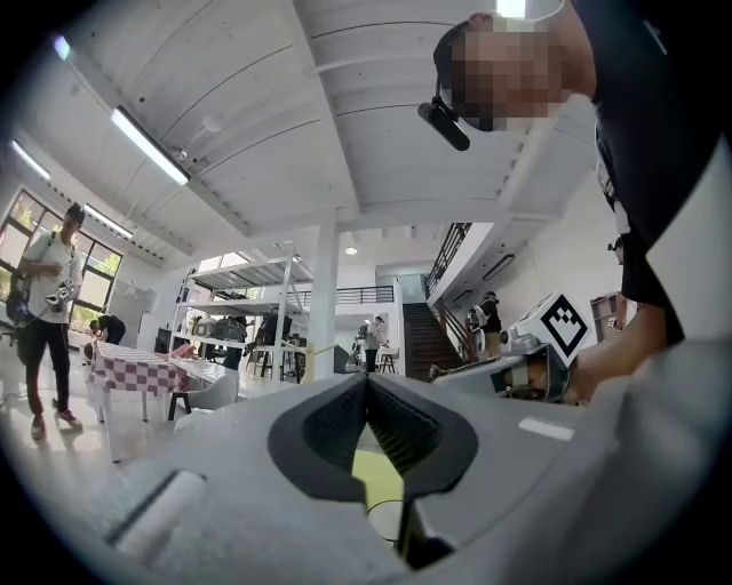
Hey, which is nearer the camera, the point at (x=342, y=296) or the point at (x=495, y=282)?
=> I'd say the point at (x=495, y=282).
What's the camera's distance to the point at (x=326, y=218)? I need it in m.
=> I'd estimate 2.35 m.
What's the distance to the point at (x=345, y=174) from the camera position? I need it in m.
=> About 1.66 m from the camera.
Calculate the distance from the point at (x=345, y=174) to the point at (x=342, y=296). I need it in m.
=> 5.10 m
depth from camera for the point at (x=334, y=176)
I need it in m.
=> I'd estimate 1.88 m.
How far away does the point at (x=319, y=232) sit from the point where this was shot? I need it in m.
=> Around 2.28 m.
